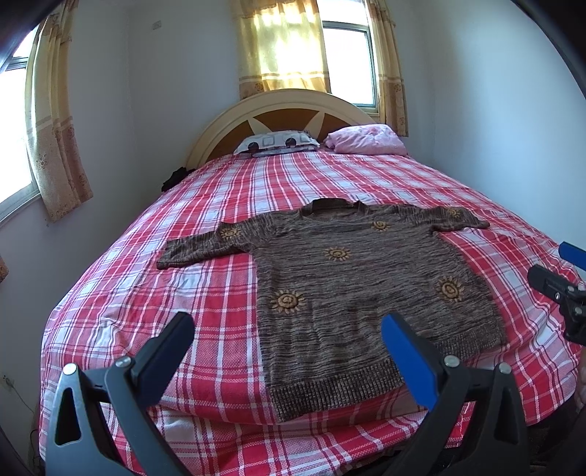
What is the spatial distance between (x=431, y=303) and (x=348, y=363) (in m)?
0.162

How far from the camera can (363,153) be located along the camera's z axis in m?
1.390

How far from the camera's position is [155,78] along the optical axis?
1.402 meters

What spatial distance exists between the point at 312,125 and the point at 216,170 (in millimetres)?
983

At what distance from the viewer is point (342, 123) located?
5.667 feet

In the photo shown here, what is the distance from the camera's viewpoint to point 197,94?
1.568 m

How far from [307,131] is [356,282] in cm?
178.2

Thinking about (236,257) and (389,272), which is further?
(236,257)

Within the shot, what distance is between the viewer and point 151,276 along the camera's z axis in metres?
0.432

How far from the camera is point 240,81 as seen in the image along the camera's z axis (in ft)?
5.001

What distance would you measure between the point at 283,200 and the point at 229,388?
0.576 m

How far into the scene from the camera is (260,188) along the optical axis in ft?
2.907

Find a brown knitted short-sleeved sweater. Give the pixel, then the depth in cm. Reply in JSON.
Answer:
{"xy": [352, 286], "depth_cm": 35.5}

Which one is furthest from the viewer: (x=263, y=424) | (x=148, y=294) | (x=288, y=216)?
(x=288, y=216)

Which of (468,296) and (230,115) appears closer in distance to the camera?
(468,296)

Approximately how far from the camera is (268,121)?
5.612 ft

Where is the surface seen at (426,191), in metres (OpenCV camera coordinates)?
(0.542, -0.224, 0.728)

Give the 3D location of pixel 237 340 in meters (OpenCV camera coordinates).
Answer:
(-0.069, 0.127, 0.292)
